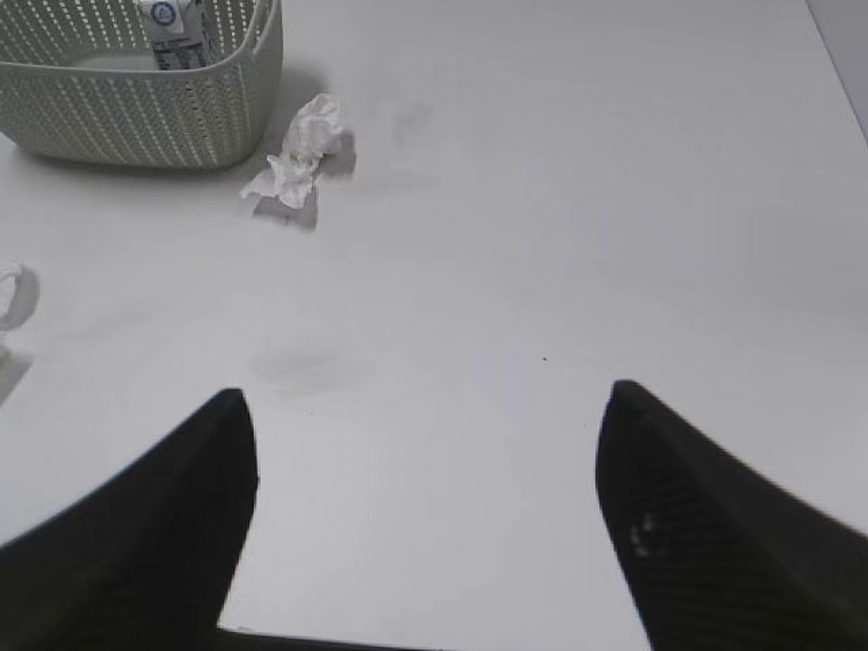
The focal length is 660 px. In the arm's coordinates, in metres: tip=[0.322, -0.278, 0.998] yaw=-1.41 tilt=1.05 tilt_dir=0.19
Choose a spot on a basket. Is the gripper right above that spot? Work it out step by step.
Basket: pixel (151, 102)
Spot straight below the gripper: (454, 640)
Offset right in the image ≈ -0.169 m
Offset up in the image ≈ 0.285 m
Image right, in the arm's axes = (cos(yaw), sin(yaw)) = (cos(-1.41), sin(-1.41)) = (0.160, -0.987)
Image up, in the arm's axes = (-sin(yaw), cos(yaw)) = (0.987, 0.160)
Move = offset right * image right + offset up * image up = -0.169 * (0.160, -0.987) + 0.285 * (0.987, 0.160) = (0.254, 0.212) m
Target = tip + move = (0.322, -0.278) + (0.254, 0.212) = (0.576, -0.066) m
Distance to move = sqrt(0.254^2 + 0.212^2) = 0.331 m
Lined up (within 0.02 m)? 0.331 >= 0.02, so no
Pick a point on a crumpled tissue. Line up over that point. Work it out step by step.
Crumpled tissue: pixel (300, 163)
Spot straight below the gripper: (454, 640)
Offset right in the image ≈ -0.092 m
Offset up in the image ≈ 0.293 m
Image right, in the arm's axes = (cos(yaw), sin(yaw)) = (cos(-1.41), sin(-1.41)) = (0.160, -0.987)
Image up, in the arm's axes = (-sin(yaw), cos(yaw)) = (0.987, 0.160)
Move = offset right * image right + offset up * image up = -0.092 * (0.160, -0.987) + 0.293 * (0.987, 0.160) = (0.274, 0.138) m
Target = tip + move = (0.322, -0.278) + (0.274, 0.138) = (0.596, -0.140) m
Distance to move = sqrt(0.274^2 + 0.138^2) = 0.307 m
Lined up before the move (within 0.02 m)? 0.307 >= 0.02, so no
